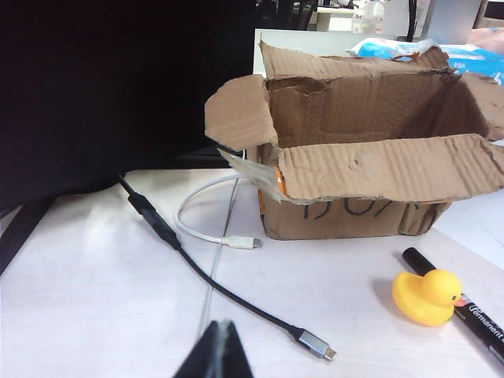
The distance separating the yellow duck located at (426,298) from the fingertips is 23.5 centimetres.
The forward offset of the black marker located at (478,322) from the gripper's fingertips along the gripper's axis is 13.1 centimetres.
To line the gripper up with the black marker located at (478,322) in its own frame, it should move 17.8 centimetres to the right and 14.6 centimetres down.
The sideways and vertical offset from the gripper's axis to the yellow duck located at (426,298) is 13.8 centimetres to the right and 13.0 centimetres down.
